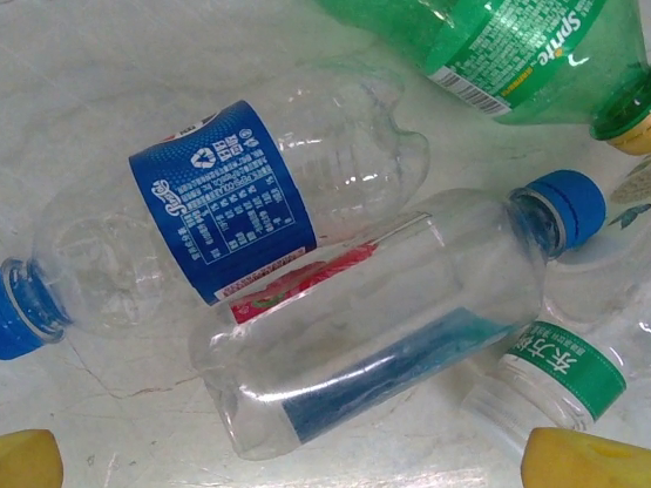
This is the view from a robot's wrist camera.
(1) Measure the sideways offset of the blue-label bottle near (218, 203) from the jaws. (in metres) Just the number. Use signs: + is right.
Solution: -0.020
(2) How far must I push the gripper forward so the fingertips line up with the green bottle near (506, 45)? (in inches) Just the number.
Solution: 4.0
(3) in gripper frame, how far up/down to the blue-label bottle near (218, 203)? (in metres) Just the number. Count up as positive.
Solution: 0.034
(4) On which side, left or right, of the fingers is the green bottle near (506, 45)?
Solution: right
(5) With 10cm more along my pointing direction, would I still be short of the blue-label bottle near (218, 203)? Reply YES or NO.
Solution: NO
